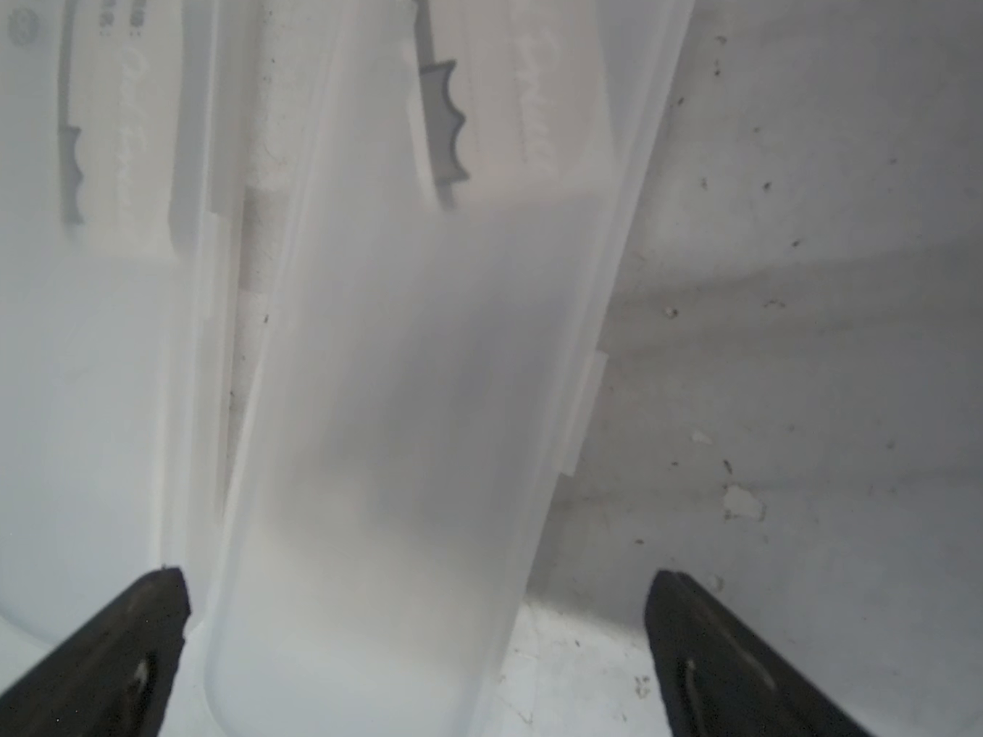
Prompt: Starting from the current fingertip position, how should the arm move in the gripper frame to reach the frosted case located at (519, 5)? Round it.
Response: 1 inch right, 4 inches up and 3 inches forward, gripper frame.

